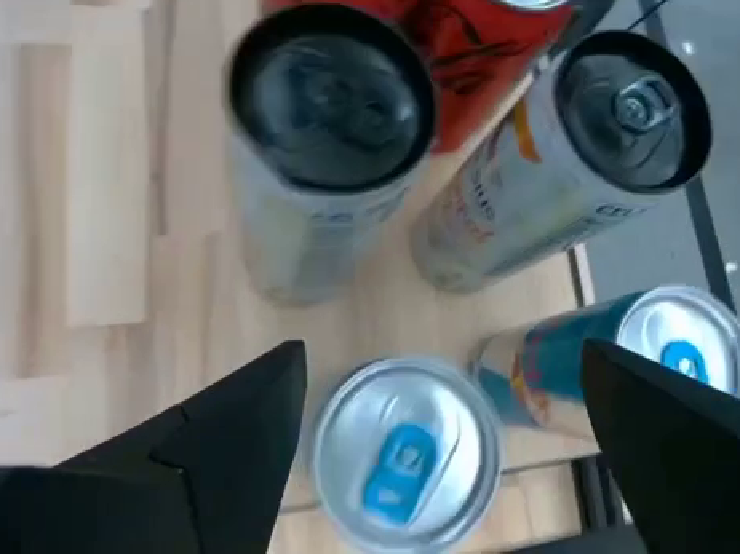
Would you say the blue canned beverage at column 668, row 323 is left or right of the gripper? Hmm, right.
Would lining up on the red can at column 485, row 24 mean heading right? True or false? True
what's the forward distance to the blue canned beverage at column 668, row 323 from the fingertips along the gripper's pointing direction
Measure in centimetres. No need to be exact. About 5 centimetres along the axis.
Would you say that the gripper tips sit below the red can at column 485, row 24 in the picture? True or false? True.
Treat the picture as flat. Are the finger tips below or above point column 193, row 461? The finger tips appear above point column 193, row 461 in the picture.
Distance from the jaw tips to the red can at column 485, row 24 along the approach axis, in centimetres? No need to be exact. Estimated 13 centimetres.
